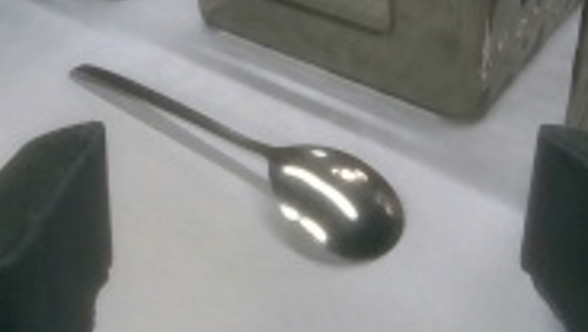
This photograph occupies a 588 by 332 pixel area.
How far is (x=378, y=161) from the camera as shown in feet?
0.861

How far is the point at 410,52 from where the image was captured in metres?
0.261

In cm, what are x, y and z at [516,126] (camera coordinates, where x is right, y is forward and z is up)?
(8.4, 26.8, 1.6)

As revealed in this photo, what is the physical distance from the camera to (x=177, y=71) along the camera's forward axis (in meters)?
0.317

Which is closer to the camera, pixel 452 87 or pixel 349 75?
pixel 452 87

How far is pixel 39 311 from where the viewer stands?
70mm

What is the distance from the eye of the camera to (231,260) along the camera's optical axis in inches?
9.34

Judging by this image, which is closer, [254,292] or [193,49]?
[254,292]

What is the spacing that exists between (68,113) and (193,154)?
69 mm

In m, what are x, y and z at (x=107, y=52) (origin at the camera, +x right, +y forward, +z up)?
(-0.092, 0.335, 0.056)

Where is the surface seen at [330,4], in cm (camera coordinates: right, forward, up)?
(1.5, 28.5, 6.7)

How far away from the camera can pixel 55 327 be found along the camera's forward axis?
0.248 feet

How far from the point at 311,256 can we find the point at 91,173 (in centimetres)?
15.4

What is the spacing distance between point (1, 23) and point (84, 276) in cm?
32.5

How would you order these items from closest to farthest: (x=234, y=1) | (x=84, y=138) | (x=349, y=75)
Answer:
(x=84, y=138) < (x=349, y=75) < (x=234, y=1)

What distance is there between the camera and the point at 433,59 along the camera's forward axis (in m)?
0.256

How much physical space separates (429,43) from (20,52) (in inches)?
8.26

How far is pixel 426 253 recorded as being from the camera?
9.08 inches

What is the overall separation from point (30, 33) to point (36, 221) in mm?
317

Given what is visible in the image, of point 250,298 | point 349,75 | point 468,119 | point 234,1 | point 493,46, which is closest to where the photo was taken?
point 250,298

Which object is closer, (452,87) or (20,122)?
(452,87)

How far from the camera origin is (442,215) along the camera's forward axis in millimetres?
241
